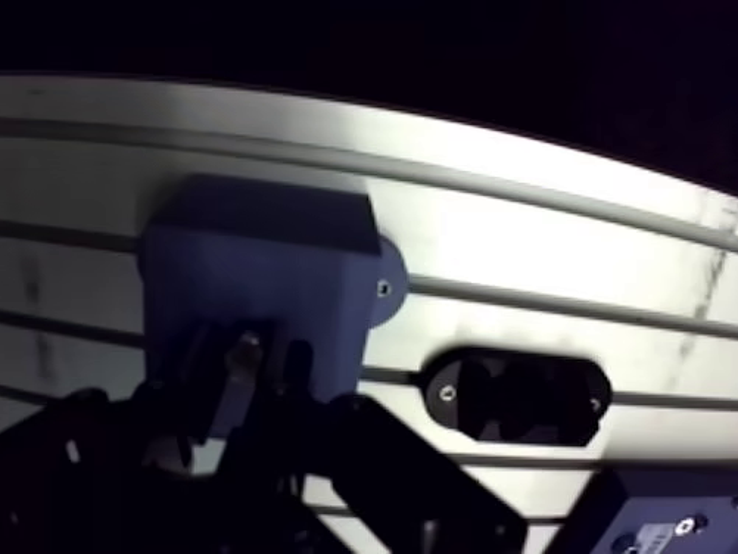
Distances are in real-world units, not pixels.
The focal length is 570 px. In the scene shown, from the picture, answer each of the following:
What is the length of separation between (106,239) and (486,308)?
0.592ft

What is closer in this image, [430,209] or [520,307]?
[430,209]

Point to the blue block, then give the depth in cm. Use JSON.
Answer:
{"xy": [251, 251], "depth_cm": 17.0}

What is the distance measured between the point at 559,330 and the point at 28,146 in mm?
266

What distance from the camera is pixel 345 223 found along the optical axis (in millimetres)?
196

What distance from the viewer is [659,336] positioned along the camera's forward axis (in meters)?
0.274

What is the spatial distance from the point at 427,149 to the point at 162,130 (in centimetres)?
11.2

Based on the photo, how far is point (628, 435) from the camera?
11.84 inches

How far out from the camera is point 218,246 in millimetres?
169

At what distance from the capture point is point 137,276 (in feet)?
0.804

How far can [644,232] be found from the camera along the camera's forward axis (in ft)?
0.817

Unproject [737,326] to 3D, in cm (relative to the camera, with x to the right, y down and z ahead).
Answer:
(21.8, 2.7, 28.2)

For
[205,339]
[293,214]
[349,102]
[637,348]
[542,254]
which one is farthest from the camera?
[637,348]

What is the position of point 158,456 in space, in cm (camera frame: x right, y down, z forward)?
(-4.7, 4.0, 11.7)

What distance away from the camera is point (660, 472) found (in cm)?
30.7

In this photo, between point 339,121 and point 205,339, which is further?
point 339,121

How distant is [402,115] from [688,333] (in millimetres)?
196

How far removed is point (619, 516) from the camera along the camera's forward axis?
286mm
